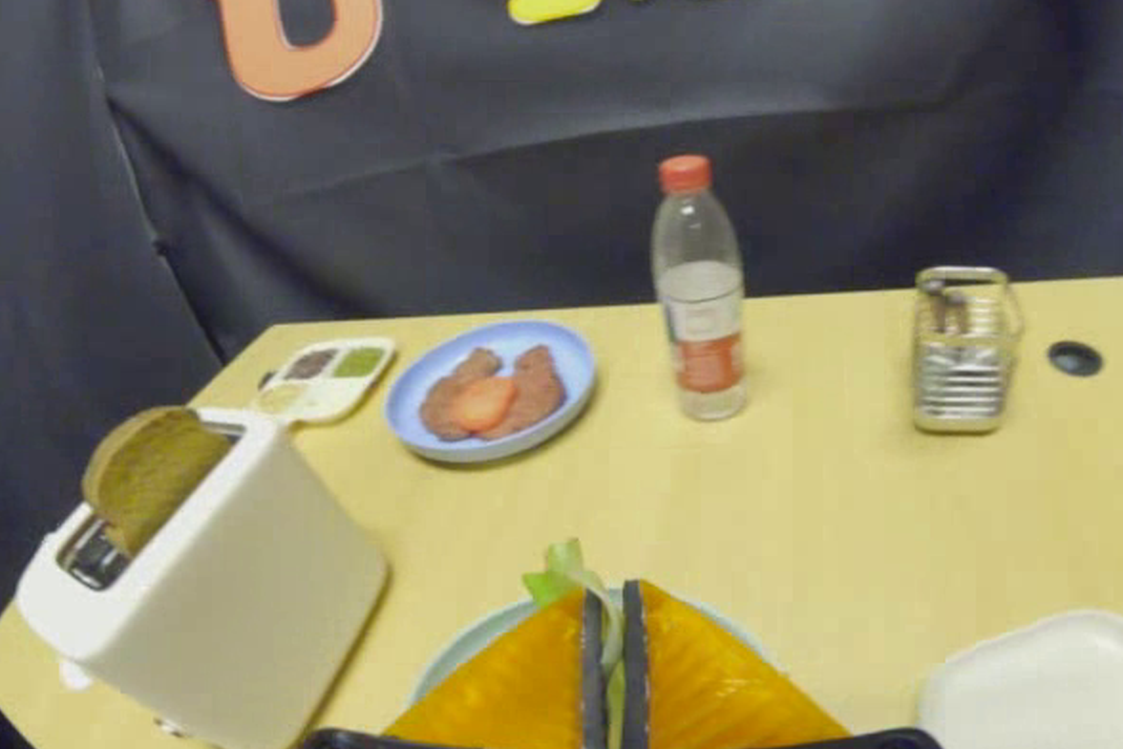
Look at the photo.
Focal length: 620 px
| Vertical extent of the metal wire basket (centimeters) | 10.1 |
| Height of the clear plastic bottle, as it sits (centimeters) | 23.6 |
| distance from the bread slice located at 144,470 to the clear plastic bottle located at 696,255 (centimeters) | 39.8 |
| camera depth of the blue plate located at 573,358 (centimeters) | 59.9 |
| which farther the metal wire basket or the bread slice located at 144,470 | metal wire basket |
